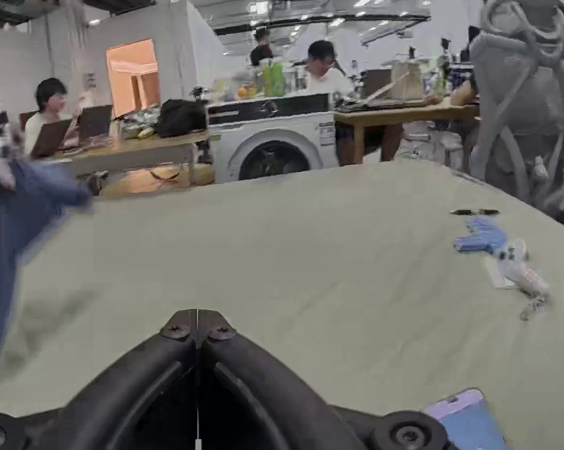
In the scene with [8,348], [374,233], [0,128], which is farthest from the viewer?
[0,128]

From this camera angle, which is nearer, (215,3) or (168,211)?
(168,211)

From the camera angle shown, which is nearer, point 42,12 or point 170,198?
point 170,198

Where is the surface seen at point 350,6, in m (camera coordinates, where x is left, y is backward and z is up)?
(-2.361, -7.113, 5.930)

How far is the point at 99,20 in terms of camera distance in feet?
14.988

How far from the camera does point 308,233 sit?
2.218ft

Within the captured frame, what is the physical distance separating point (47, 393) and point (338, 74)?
8.040 ft

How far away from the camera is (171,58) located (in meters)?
5.255

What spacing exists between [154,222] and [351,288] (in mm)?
560

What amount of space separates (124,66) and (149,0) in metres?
1.597

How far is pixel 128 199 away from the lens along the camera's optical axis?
3.349 feet

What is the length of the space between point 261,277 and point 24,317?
0.431 metres

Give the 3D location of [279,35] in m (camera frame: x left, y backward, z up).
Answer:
(-0.189, -7.106, 4.970)

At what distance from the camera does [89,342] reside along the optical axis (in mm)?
364

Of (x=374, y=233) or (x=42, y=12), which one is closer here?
(x=374, y=233)

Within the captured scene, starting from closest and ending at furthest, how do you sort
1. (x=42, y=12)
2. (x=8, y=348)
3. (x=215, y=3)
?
(x=8, y=348), (x=42, y=12), (x=215, y=3)

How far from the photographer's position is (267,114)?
131.5 cm

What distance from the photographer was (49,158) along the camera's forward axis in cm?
112.4

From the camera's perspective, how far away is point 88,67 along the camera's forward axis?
484.5 centimetres

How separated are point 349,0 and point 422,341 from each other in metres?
9.373

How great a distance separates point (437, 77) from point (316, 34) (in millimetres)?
7271

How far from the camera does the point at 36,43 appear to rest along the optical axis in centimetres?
388.9

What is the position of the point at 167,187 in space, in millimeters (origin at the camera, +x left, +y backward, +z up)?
(641, -1613, 206)
